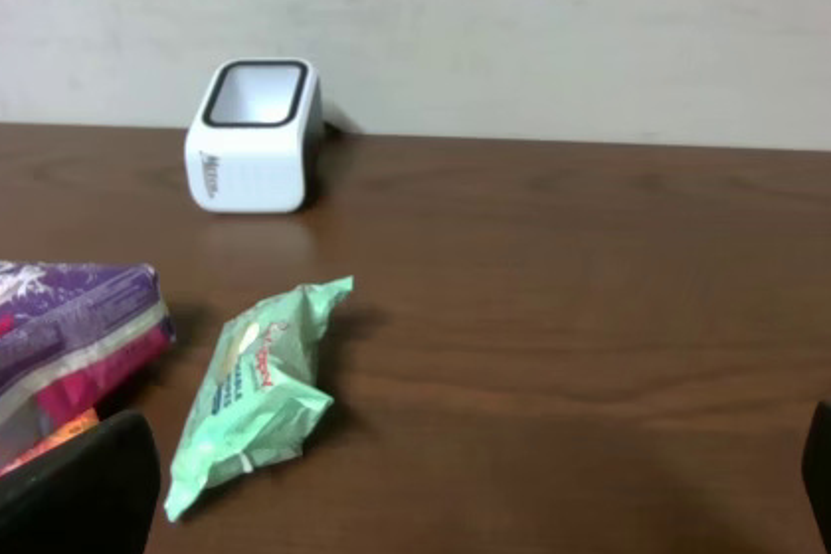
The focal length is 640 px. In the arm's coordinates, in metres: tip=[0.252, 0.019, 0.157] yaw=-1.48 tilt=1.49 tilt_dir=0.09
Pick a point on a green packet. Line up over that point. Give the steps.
Green packet: at (260, 406)
Spot straight below the gripper: below the picture
Offset right in the picture ≈ -0.090 m
Offset up in the picture ≈ 0.129 m
Picture right, in the arm's axes = (cos(yaw), sin(yaw)) = (cos(-1.48), sin(-1.48)) = (0.091, -0.996)
Picture up, in the arm's axes = (-sin(yaw), cos(yaw)) = (0.996, 0.091)
Move = offset right × picture right + offset up × picture up = -0.090 × (0.091, -0.996) + 0.129 × (0.996, 0.091) = (0.120, 0.101) m
Goal = tip + move = (0.252, 0.019) + (0.120, 0.101) = (0.372, 0.120) m
Distance to move = √(0.120² + 0.101²) = 0.157 m
Already lined up (within 0.02 m)? 0.157 ≥ 0.02, so no
